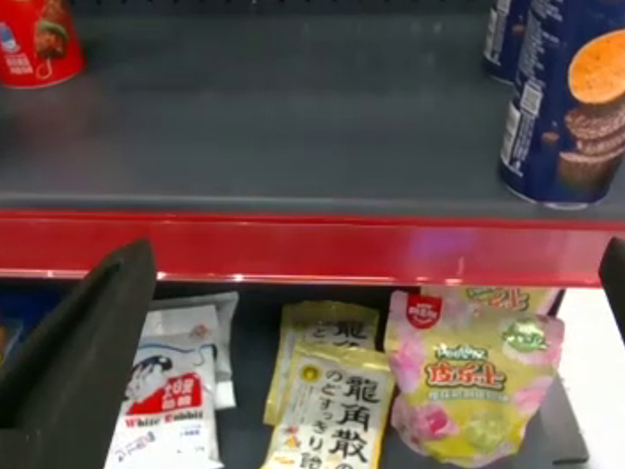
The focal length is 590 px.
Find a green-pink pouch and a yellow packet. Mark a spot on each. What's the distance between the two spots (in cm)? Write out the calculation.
Green-pink pouch: pixel (476, 386), depth ≈ 61.5 cm
Yellow packet: pixel (332, 402), depth ≈ 71.4 cm
Difference in the image plane ≈ 15.5 cm
Depth difference = 71.4 - 61.5 = 9.9 cm
Distance = sqrt(difference in the image plane^2 + depth difference^2) = sqrt(15.5^2 + 9.9^2) = 18.4 cm
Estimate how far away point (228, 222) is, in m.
0.327
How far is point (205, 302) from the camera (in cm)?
79.7
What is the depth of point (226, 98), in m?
0.430
